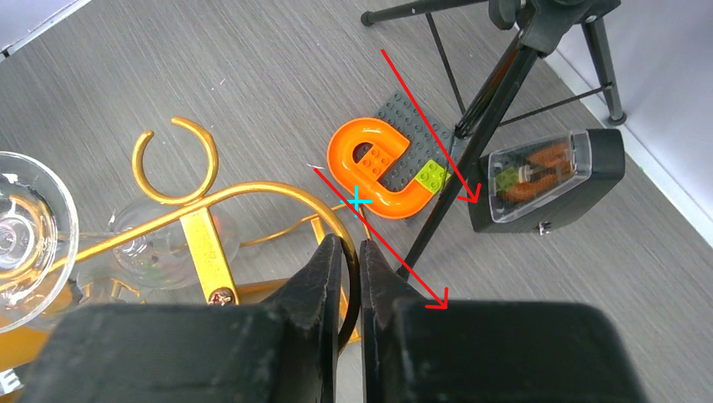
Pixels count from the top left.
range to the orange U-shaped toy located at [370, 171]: 447 millimetres
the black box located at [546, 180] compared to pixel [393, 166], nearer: the black box located at [546, 180]
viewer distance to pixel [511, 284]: 440 millimetres
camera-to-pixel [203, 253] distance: 141 millimetres
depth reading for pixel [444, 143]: 462 millimetres
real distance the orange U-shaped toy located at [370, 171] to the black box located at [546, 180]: 204 millimetres
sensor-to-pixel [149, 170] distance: 506 millimetres
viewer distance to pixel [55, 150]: 524 millimetres
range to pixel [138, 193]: 503 millimetres
